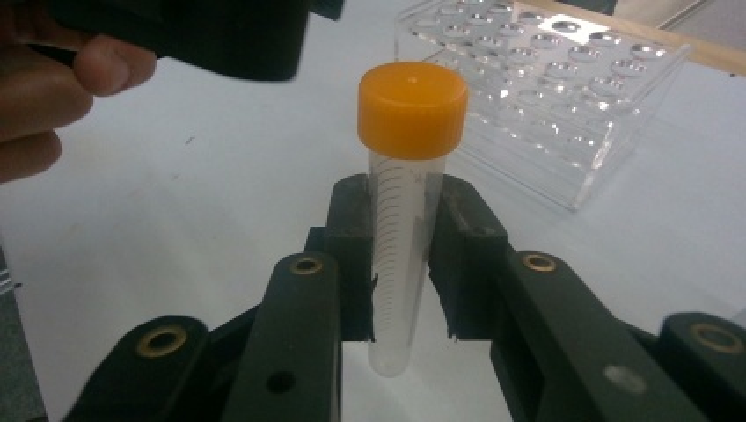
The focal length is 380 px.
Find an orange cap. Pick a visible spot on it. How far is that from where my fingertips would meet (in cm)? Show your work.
Where the fingertips would meet: at (402, 240), depth ≈ 11.2 cm
Orange cap: at (412, 97), depth ≈ 6.6 cm
Forward = object depth - fingertip depth = 6.6 - 11.2 = -4.6 cm
Right of the fingertips ≈ -0.2 cm
Down from the fingertips ≈ -2.8 cm
Total distance = √(forward² + right² + down²) = √((-4.6)² + (-0.2)² + (-2.8)²) = 5.4 cm
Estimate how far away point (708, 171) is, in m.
0.243
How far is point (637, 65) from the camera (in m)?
0.200
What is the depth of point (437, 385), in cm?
16.8
